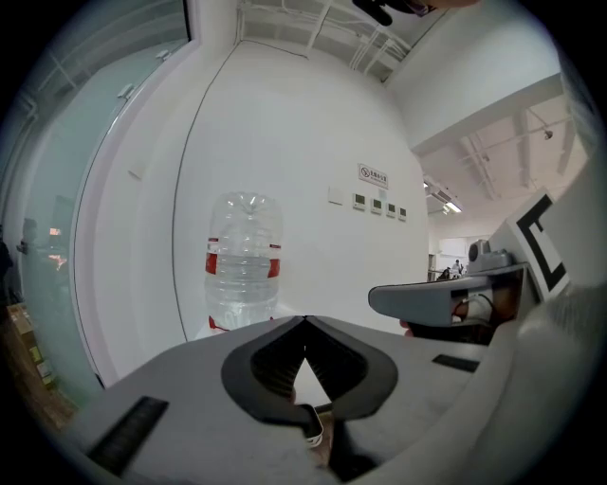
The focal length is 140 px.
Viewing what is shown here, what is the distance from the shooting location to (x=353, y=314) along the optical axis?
75.4cm

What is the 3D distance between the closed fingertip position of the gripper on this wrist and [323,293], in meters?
0.638

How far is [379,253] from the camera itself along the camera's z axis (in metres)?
0.832

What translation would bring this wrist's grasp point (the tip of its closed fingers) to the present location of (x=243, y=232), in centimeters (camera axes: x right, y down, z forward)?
(-17.8, -8.3, 27.4)

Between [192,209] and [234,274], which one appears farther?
[192,209]

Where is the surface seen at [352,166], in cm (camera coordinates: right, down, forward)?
(30.1, -47.8, 80.2)

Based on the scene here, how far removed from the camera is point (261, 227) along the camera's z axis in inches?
16.12

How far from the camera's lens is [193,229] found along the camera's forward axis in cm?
52.5

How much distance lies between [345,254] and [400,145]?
1.176 metres

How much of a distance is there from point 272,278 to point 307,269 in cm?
27.7

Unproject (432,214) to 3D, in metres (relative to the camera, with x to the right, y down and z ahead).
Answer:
(4.808, -1.070, 4.263)

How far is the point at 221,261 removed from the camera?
1.177 feet

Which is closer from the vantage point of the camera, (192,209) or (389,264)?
(192,209)

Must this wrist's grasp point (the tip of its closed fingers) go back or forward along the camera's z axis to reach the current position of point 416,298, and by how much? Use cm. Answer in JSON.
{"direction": "back", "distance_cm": 2.2}

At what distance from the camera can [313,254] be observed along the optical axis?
69.8cm

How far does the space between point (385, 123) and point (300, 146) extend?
97.5 centimetres

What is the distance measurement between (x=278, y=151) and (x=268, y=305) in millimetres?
720

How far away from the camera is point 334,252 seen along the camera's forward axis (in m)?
0.733

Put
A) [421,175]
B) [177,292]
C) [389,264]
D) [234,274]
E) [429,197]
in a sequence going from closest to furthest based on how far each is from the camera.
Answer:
[234,274] < [177,292] < [389,264] < [421,175] < [429,197]

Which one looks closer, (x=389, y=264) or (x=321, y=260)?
(x=321, y=260)

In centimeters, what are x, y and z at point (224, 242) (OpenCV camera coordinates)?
(-22.0, 0.0, 36.6)

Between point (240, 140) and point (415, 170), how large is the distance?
1.440 meters

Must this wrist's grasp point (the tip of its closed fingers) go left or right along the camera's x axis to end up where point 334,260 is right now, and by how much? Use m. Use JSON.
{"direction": "right", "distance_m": 0.150}

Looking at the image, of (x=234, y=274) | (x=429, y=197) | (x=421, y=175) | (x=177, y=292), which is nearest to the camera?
(x=234, y=274)

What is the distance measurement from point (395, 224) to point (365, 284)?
1.576 feet

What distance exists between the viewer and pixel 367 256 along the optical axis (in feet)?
2.625

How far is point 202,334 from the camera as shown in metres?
0.368
